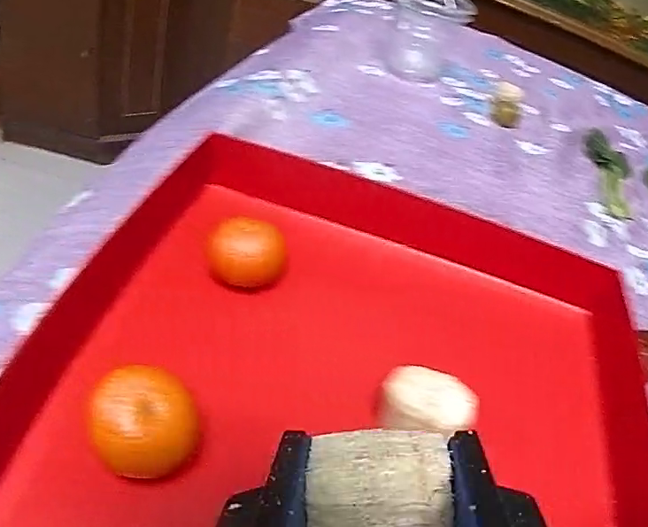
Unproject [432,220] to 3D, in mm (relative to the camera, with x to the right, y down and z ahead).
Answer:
(56, -23, 276)

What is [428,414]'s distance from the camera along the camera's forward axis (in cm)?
18.1

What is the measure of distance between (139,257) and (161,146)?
0.113 meters

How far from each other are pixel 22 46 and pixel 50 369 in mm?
1573

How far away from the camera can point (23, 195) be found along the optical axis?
139.3cm

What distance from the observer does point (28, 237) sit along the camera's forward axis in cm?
128.1

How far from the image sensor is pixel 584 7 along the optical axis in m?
1.175

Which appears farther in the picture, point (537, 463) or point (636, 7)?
point (636, 7)

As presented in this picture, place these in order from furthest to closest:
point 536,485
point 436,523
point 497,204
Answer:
point 497,204 > point 536,485 > point 436,523

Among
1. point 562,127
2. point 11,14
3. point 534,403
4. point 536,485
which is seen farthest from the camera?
point 11,14

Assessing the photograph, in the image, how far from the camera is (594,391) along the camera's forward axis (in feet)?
0.783

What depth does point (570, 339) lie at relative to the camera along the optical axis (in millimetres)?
263

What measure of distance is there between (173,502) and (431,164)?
0.286 metres

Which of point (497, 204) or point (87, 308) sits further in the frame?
point (497, 204)

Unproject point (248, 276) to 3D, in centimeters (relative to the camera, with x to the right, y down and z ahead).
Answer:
(-3.3, 0.5, 23.3)

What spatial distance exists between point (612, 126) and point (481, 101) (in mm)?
186

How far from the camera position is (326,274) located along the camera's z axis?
26.1 cm

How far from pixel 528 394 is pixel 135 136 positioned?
156.2cm

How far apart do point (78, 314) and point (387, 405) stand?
12.0 cm

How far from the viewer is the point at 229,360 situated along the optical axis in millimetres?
212

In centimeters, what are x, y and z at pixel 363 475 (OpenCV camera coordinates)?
(0.8, 4.3, 10.6)

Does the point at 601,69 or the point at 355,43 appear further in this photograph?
the point at 601,69

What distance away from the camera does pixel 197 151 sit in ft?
0.873
